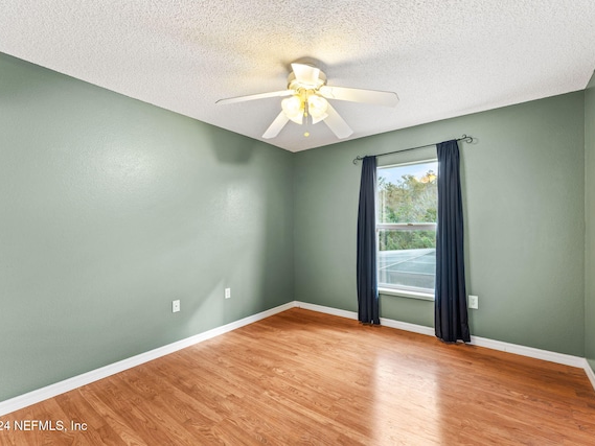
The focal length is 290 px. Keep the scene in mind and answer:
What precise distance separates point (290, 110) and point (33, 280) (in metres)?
2.24

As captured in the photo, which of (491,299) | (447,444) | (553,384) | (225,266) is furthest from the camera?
(225,266)

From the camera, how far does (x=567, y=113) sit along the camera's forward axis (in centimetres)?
249

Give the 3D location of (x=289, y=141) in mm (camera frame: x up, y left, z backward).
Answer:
(1125, 108, -3980)

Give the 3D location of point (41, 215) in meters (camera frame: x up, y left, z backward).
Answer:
(0.05, 1.89, -2.19)

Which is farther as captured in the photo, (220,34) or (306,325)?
(306,325)

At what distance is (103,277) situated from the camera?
2.50 meters

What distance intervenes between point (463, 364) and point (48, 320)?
3.42 metres

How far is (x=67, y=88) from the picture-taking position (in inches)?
91.5

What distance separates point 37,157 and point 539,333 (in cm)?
445

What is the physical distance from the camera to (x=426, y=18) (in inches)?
63.6

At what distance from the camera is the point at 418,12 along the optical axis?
1.57 m

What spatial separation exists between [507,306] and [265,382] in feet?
7.93

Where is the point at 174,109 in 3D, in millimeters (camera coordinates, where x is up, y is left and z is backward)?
(1150, 1239, -2950)

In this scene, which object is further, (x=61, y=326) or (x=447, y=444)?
(x=61, y=326)

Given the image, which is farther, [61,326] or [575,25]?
[61,326]

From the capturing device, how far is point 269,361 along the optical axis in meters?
2.68

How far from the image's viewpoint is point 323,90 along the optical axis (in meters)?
2.04

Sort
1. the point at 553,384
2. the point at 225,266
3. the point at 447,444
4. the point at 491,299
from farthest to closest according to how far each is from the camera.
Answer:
1. the point at 225,266
2. the point at 491,299
3. the point at 553,384
4. the point at 447,444

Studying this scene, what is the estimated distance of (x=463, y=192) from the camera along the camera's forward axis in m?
3.02

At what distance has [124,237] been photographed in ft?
8.69

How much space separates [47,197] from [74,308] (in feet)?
2.89

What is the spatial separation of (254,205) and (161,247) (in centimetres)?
135
